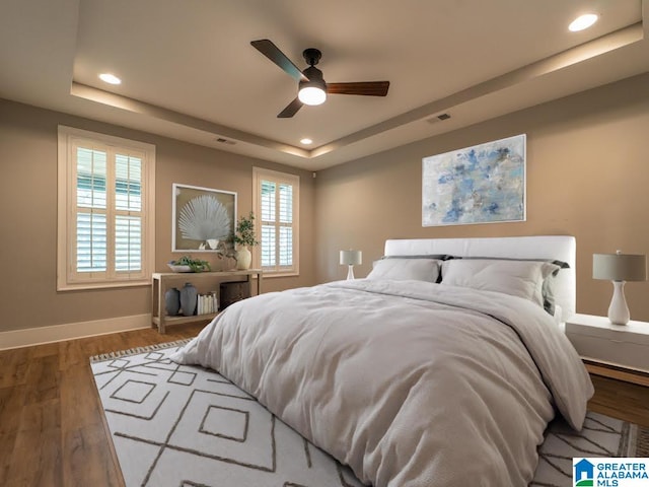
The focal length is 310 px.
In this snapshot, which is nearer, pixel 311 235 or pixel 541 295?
pixel 541 295

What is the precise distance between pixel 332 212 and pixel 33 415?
14.4ft

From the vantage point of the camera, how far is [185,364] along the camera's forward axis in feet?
8.60

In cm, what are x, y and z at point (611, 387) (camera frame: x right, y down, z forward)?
(214, 107, 232)

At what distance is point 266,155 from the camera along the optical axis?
495cm

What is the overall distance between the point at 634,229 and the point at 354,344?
2.80 metres

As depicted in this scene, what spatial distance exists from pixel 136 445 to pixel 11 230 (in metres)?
3.01

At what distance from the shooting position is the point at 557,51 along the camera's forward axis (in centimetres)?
255

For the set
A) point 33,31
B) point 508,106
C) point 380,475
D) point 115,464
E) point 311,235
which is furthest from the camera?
point 311,235

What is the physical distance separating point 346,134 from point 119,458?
13.5 ft

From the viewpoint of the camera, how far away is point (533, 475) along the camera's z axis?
1.35 metres

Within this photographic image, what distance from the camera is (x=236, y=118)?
12.8 feet

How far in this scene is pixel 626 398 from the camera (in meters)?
2.14

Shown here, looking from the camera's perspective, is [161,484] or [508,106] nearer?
[161,484]

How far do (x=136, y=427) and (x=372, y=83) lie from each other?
114 inches

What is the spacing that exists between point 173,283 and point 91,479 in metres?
3.05

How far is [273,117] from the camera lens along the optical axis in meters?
3.85

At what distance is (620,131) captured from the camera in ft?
8.92

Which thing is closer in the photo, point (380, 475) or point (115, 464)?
point (380, 475)

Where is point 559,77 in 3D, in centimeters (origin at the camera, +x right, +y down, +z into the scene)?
(203, -143, 270)

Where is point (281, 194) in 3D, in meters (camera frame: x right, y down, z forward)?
(-0.75, -0.85, 5.41)

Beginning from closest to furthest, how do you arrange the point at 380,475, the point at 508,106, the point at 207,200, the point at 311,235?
1. the point at 380,475
2. the point at 508,106
3. the point at 207,200
4. the point at 311,235

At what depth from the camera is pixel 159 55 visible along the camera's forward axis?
2637mm
